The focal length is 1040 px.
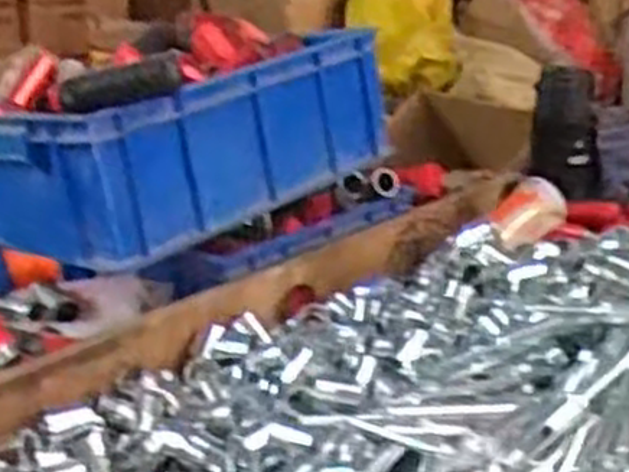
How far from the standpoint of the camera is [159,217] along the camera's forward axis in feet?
3.117

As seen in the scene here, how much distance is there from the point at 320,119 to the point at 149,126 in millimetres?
225

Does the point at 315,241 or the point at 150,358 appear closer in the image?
the point at 150,358

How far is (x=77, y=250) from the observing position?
0.971 metres

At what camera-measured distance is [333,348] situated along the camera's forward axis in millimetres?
860

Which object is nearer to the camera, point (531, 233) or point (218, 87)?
point (218, 87)

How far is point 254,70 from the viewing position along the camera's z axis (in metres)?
1.007

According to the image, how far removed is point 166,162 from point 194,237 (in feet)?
0.268

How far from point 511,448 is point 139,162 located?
452 millimetres

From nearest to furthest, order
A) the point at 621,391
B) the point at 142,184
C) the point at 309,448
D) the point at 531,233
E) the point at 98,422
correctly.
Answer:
1. the point at 621,391
2. the point at 309,448
3. the point at 98,422
4. the point at 142,184
5. the point at 531,233

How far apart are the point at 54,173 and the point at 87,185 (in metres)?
0.050

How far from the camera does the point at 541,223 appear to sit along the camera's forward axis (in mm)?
1205

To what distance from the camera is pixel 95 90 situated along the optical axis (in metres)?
0.889

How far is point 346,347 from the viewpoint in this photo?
0.861 metres

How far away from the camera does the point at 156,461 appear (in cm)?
78.1

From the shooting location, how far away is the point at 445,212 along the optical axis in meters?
1.237

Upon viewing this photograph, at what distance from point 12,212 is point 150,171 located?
0.599 feet

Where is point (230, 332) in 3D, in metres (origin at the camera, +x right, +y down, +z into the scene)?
(-0.075, 0.086, 0.926)

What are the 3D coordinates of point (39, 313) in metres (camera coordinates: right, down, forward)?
(-0.260, 0.074, 0.996)

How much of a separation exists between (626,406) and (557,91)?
801mm

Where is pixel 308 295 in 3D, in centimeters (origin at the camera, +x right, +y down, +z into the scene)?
(-0.6, 5.9, 102.9)

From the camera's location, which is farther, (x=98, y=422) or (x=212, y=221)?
(x=212, y=221)

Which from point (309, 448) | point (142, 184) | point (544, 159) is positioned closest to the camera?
point (309, 448)
